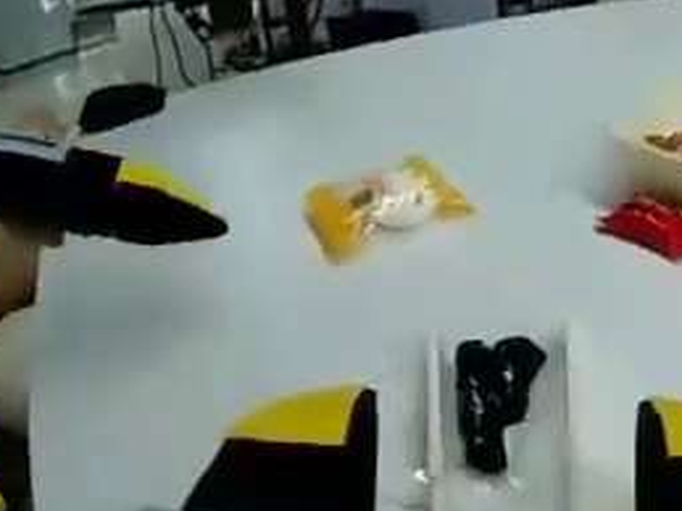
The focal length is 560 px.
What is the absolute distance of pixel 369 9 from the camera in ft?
8.484

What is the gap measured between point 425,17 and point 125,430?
2.563 metres

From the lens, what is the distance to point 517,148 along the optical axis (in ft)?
1.058

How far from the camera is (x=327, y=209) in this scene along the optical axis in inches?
10.52

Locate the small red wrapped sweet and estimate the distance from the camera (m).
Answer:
(651,222), 0.205 m

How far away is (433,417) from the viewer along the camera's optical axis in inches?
6.34

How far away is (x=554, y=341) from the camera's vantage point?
0.177m

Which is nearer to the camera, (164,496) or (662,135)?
(164,496)

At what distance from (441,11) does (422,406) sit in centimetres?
245.4

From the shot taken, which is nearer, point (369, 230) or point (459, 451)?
point (459, 451)

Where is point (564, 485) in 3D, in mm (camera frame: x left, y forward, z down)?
(-53, 129, 63)

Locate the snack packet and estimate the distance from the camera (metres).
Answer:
(385, 204), 0.254 metres

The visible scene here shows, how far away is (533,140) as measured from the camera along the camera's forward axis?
1.076 ft

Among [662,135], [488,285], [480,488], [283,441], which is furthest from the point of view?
[662,135]

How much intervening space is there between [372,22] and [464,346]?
2607 millimetres

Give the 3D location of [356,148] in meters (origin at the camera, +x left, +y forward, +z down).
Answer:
(-0.010, 0.365, -0.070)

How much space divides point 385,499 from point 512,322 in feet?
0.271

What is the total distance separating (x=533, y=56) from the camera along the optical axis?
52.3cm

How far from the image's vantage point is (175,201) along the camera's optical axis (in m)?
0.206
